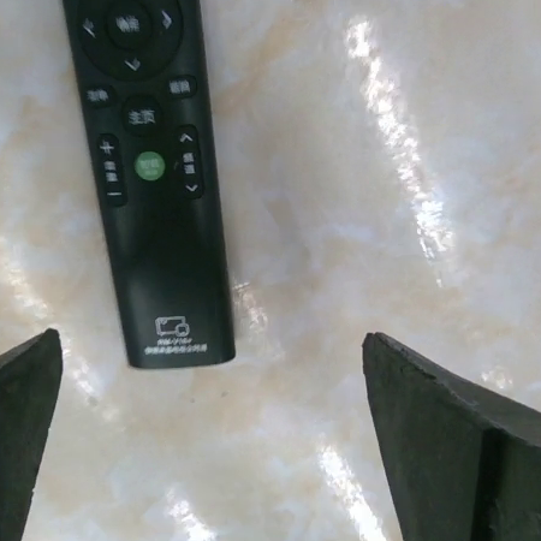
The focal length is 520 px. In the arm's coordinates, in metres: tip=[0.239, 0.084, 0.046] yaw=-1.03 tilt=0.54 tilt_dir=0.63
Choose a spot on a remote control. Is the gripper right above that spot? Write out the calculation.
Remote control: pixel (130, 16)
Spot straight below the gripper: (217, 306)
Offset right in the image ≈ -0.026 m
Offset up in the image ≈ 0.088 m
Image right, in the arm's axes = (cos(yaw), sin(yaw)) = (cos(-1.03), sin(-1.03)) = (0.515, -0.857)
Image up, in the arm's axes = (-sin(yaw), cos(yaw)) = (0.857, 0.515)
Move = offset right × image right + offset up × image up = -0.026 × (0.515, -0.857) + 0.088 × (0.857, 0.515) = (0.062, 0.068) m
New position = tip + move = (0.239, 0.084) + (0.062, 0.068) = (0.301, 0.152) m
Length of the move = √(0.062² + 0.068²) = 0.092 m
Lined up (within 0.02 m)? 0.092 ≥ 0.02, so no
